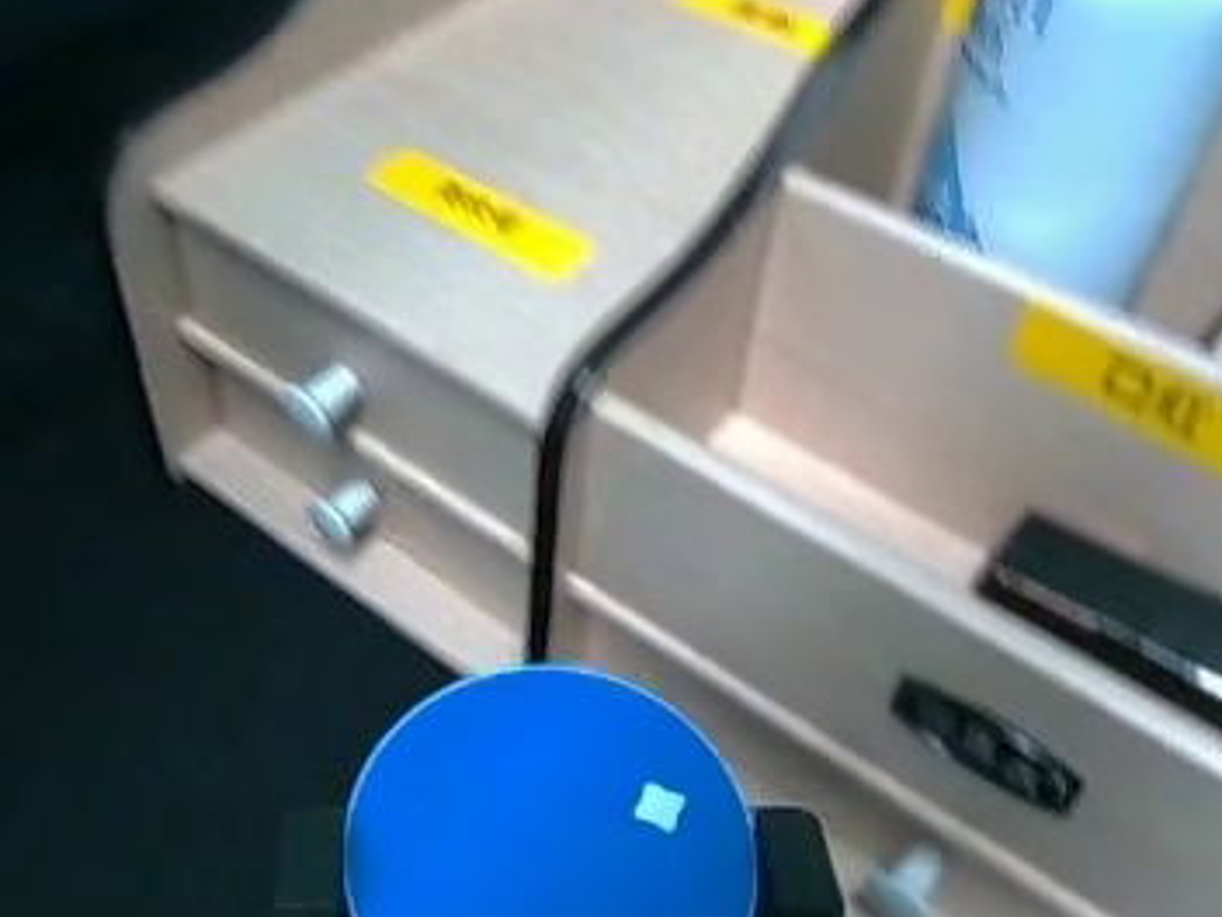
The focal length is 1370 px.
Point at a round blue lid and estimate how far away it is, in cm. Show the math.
Pixel: (546, 842)
Edges: (345, 864), (755, 864)
Span in the image = 755 - 345 = 410 px
Actual span ≈ 4.6 cm
Depth = focal length × actual span / span in the image = 1370 × 4.6 / 410 = 15.4 cm
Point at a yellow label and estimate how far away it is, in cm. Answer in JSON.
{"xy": [470, 206], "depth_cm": 27.5}
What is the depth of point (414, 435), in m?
0.27
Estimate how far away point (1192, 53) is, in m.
0.20
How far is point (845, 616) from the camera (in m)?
0.21
